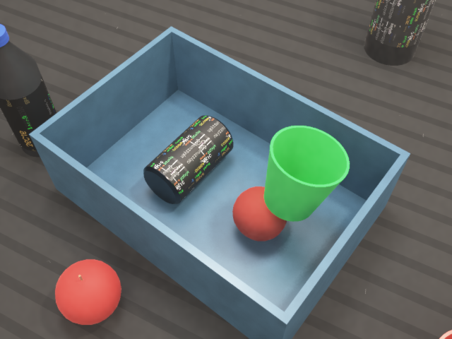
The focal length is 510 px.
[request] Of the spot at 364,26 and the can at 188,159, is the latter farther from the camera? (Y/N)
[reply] N.
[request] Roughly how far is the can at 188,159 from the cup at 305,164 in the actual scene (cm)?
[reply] 15
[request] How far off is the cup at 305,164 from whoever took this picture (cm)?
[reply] 62
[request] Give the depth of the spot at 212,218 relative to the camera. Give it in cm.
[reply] 68
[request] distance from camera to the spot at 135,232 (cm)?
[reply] 60
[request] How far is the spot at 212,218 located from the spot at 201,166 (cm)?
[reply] 7
